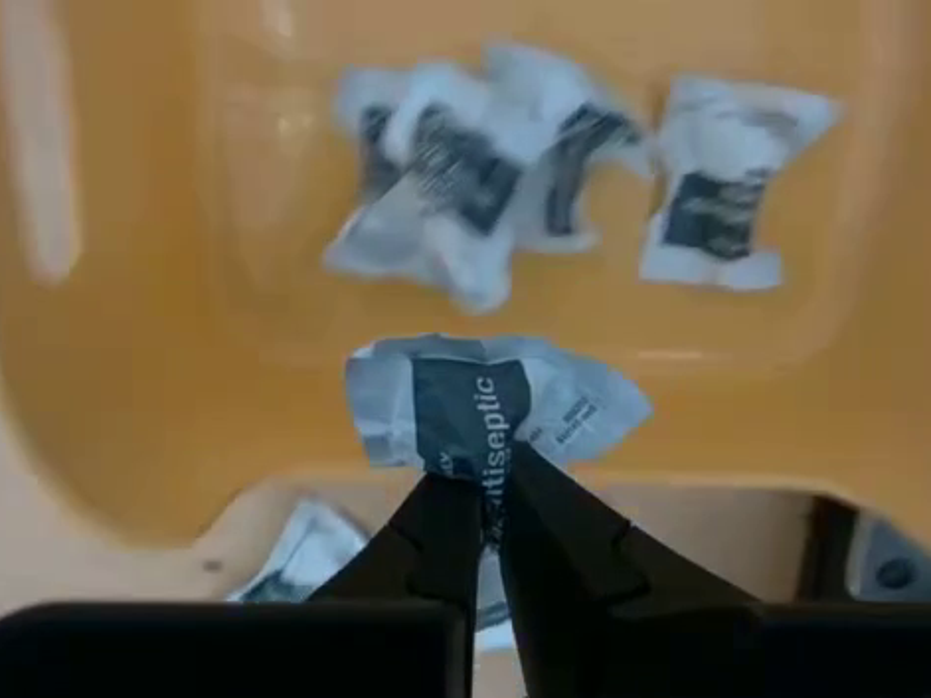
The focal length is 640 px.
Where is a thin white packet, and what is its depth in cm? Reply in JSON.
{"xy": [740, 127], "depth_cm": 16.4}
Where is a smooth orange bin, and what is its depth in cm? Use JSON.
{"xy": [848, 384], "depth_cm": 17.4}
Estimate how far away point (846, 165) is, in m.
0.171
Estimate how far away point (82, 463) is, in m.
0.117
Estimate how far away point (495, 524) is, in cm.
9.2
